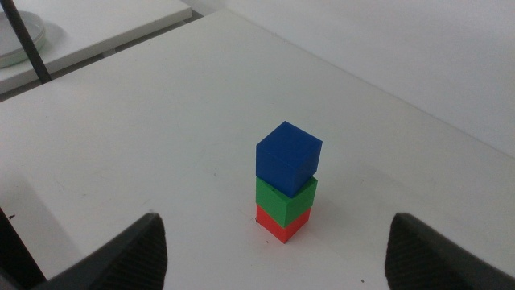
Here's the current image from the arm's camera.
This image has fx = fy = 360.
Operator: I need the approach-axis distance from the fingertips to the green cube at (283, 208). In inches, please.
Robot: Approximately 10.0 inches
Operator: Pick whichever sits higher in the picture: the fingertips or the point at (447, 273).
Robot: The fingertips
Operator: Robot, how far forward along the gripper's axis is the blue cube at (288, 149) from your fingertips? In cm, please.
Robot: Approximately 24.4 centimeters
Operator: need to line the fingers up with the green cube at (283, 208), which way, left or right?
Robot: Right
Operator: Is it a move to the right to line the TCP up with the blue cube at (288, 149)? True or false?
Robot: True
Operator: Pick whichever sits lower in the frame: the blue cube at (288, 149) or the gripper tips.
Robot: The gripper tips
